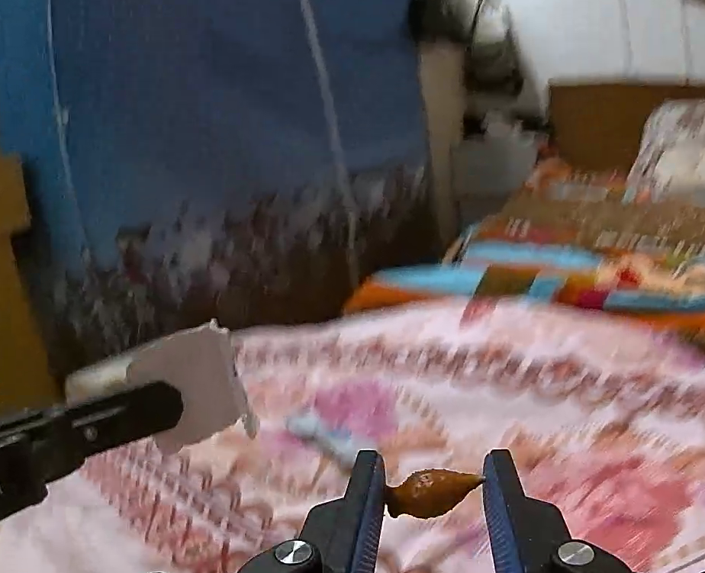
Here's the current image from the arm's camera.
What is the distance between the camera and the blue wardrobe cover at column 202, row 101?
~36.4 in.
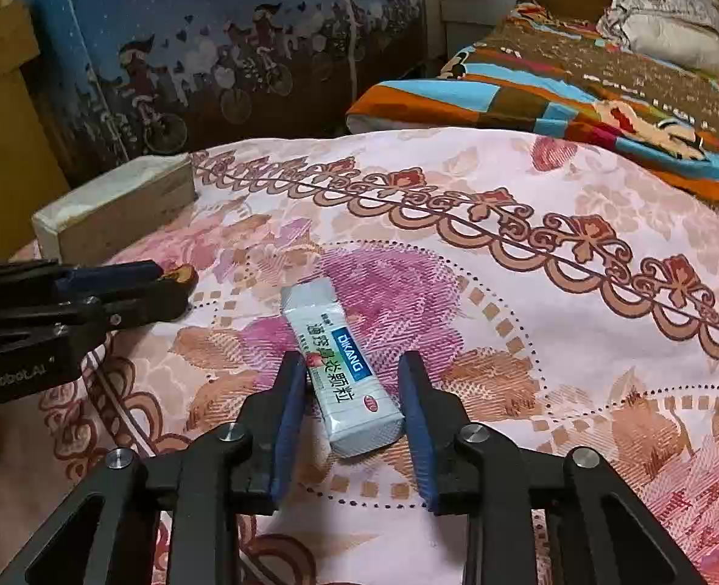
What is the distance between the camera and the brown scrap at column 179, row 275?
~6.5 in.
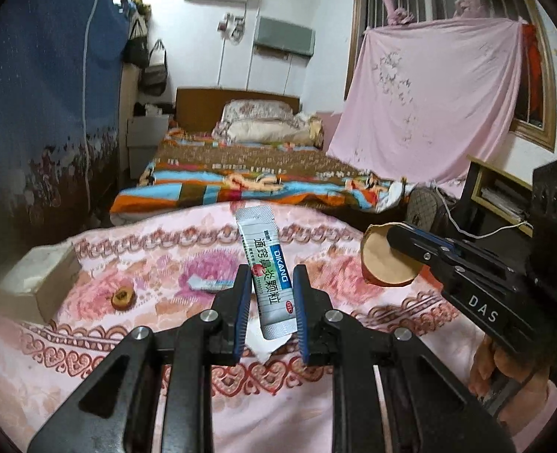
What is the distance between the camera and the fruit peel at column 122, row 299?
~6.5 in.
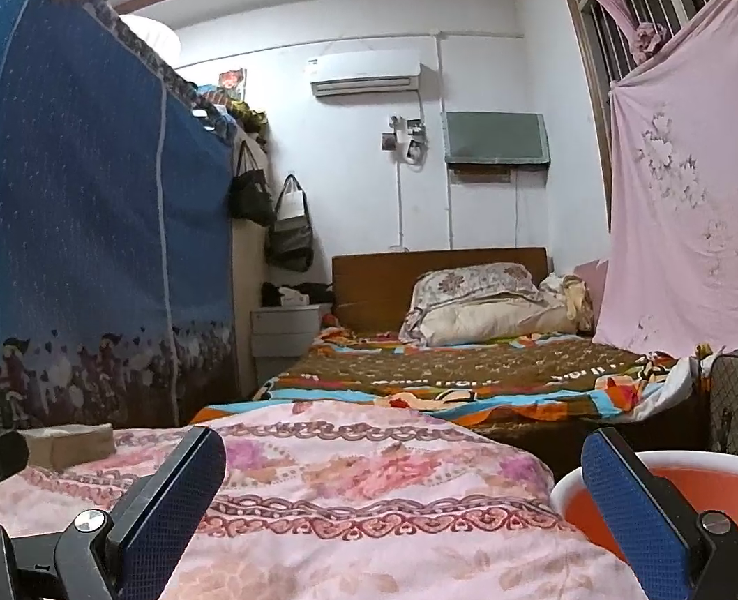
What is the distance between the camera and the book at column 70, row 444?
~13.9 in.
